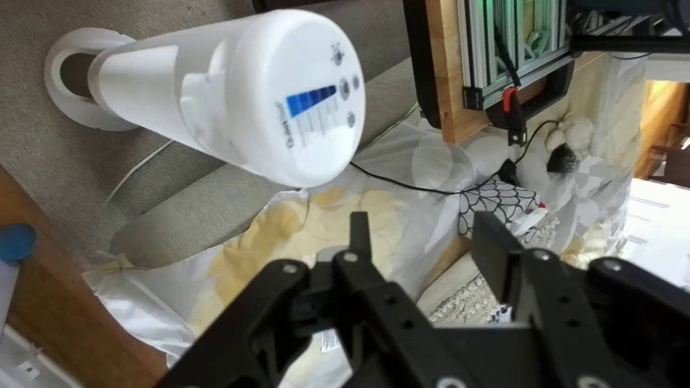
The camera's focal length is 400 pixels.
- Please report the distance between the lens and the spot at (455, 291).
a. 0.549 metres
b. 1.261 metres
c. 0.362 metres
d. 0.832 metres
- d.
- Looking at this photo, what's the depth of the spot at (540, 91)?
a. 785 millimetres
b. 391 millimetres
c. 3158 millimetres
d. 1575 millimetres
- a.
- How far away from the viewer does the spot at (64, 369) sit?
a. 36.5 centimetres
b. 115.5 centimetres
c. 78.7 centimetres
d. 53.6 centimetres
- b.
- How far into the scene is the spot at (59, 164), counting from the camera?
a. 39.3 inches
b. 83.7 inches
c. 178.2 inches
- a.
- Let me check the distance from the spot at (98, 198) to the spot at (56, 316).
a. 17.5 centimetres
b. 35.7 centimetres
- b.
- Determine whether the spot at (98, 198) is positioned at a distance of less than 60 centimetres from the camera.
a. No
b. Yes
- a.
